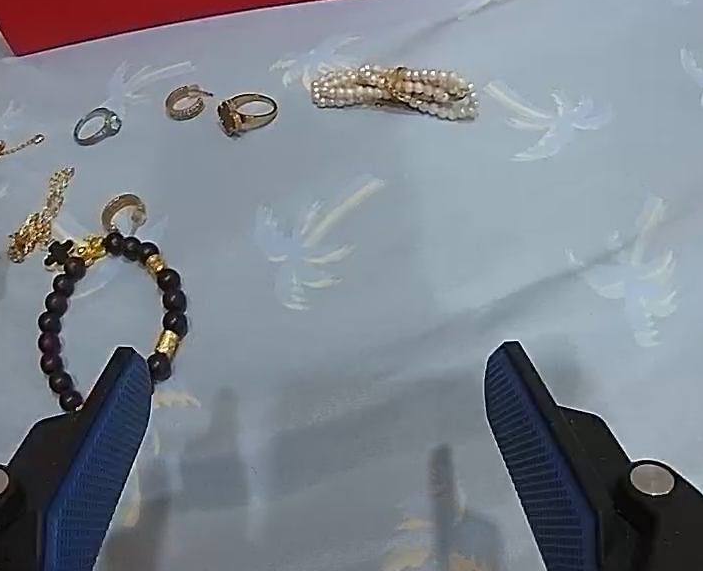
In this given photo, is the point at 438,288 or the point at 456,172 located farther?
the point at 456,172

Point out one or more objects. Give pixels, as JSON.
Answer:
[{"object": "silver ring", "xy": [97, 127]}, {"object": "dark bead bracelet", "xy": [115, 312]}, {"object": "stone ring", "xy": [247, 114]}, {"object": "small hoop", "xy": [187, 104]}, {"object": "pearl bracelet", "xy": [395, 92]}, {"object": "thin chain", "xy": [40, 222]}]

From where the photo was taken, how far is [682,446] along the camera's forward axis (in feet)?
0.493

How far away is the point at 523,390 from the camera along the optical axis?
0.104 meters

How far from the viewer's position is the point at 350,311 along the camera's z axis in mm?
190

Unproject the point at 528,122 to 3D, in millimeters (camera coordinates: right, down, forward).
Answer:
(67, -59, 219)

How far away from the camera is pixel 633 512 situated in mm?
75

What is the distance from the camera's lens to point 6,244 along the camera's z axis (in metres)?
0.225

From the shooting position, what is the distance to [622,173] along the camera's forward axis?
201 mm

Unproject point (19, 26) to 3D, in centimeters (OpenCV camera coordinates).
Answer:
(-18.3, -13.8, 28.3)

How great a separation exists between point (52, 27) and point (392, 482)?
28.6cm

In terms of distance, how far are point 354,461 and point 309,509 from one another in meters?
0.018

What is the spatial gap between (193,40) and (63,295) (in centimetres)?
14.8

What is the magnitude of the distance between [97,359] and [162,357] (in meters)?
0.026

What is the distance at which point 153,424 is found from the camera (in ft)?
0.584

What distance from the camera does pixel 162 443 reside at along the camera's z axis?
0.571ft

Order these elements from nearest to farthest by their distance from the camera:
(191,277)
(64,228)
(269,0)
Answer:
(191,277)
(64,228)
(269,0)

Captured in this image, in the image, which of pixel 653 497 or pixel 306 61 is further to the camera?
pixel 306 61
